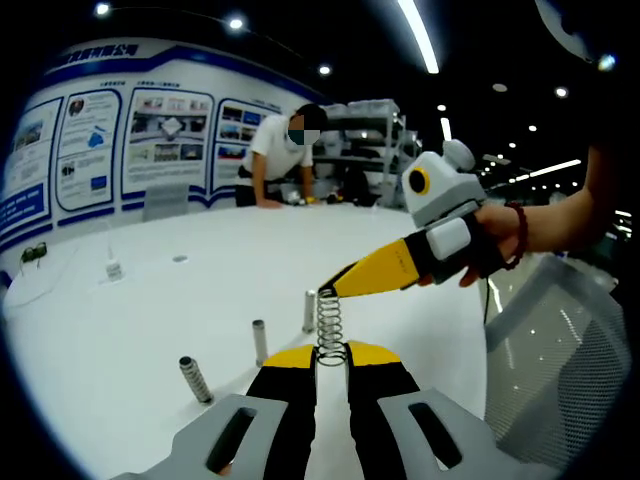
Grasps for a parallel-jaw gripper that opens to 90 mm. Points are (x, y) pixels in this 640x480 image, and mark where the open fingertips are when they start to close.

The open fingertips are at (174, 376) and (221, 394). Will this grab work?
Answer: Yes

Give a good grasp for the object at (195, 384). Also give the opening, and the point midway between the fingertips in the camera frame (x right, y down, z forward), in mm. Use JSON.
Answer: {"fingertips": [[179, 390], [214, 376]], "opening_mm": 37, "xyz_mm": [-108, 117, 126]}

